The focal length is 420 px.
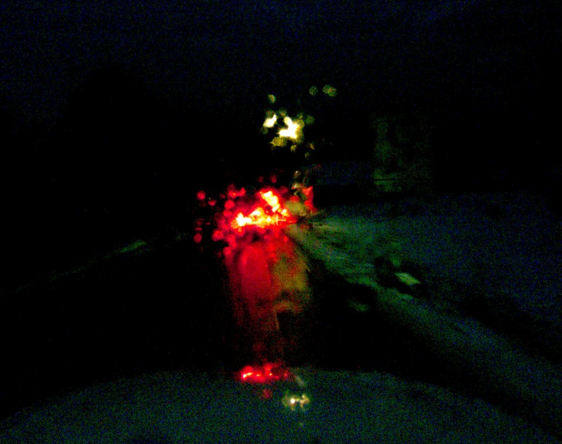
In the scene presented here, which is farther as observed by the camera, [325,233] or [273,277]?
[325,233]

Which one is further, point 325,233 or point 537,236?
point 325,233

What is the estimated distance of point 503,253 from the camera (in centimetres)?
1265

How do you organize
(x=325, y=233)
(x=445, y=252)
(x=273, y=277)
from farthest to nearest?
(x=325, y=233) → (x=445, y=252) → (x=273, y=277)

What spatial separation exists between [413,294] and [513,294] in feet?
6.57

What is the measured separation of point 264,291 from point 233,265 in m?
3.64

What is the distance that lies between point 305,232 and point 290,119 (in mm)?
8194

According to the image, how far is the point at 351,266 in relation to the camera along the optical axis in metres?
10.9

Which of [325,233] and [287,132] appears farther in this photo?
[287,132]

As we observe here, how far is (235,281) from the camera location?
8.71m

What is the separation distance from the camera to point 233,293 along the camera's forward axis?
7.58m

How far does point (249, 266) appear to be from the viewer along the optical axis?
11.2 m

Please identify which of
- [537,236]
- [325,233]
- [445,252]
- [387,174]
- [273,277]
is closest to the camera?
[387,174]

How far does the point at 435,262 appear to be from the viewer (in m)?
12.2

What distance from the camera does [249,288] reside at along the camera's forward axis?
8087 mm

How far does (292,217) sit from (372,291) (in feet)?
62.7

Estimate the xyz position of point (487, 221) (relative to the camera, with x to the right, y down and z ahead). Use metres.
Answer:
(9.93, -0.06, 21.26)

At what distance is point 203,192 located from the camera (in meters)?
72.9

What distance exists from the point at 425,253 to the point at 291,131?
48.8 ft

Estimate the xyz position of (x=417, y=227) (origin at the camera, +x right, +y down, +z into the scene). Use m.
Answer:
(6.85, 0.25, 21.86)

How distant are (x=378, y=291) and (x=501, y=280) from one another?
3.31 meters

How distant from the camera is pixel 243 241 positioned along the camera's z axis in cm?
2189

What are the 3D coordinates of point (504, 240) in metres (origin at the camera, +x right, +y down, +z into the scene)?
(7.50, 0.61, 14.86)
